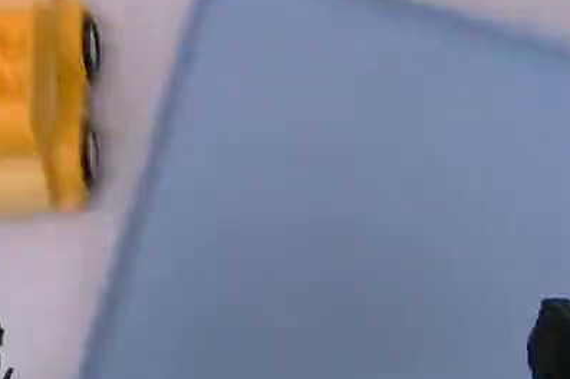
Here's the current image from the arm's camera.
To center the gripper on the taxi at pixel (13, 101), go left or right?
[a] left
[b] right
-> a
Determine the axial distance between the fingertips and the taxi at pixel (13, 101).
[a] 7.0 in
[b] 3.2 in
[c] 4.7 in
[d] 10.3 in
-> c
